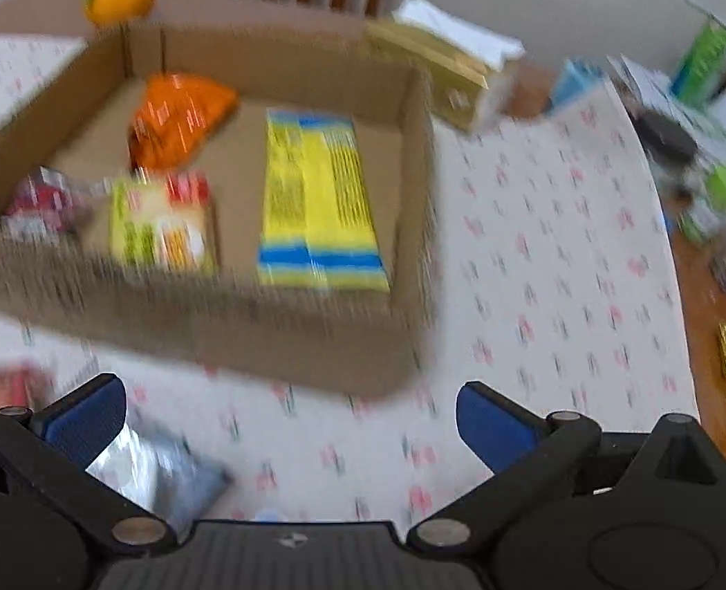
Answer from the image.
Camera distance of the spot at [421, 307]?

21 cm.

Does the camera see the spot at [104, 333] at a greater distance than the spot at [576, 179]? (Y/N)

N.

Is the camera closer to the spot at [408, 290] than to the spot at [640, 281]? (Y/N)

Y.

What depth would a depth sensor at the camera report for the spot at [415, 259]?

25 cm.

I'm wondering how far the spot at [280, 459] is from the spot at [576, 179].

36 cm.

